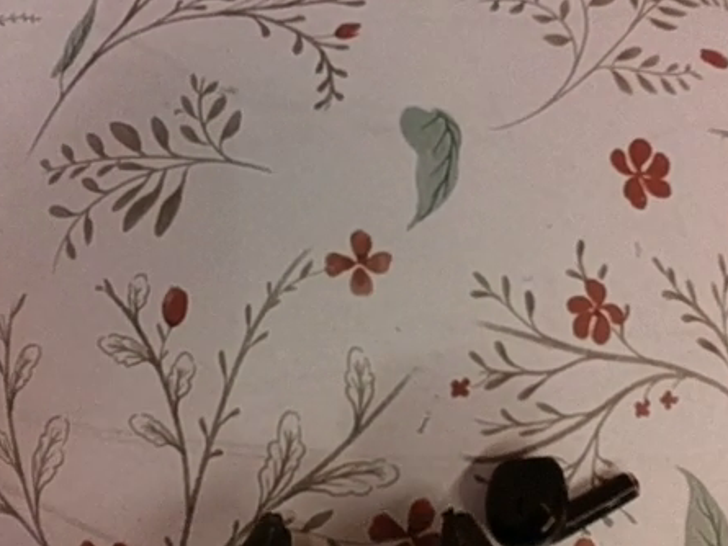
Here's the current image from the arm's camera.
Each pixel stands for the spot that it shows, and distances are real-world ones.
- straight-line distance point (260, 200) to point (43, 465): 0.075 m
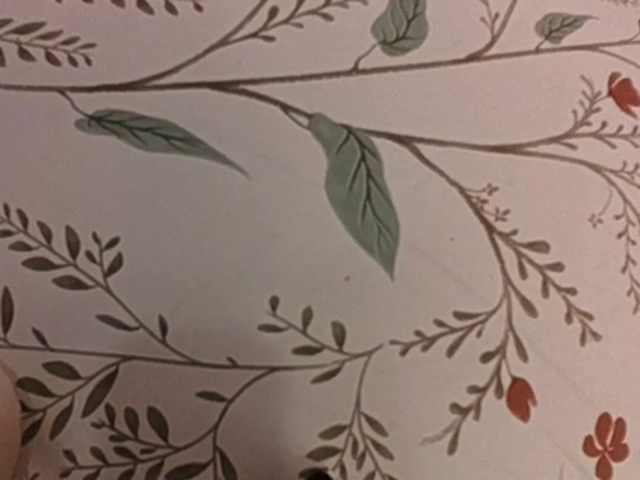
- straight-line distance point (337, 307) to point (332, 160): 0.033 m
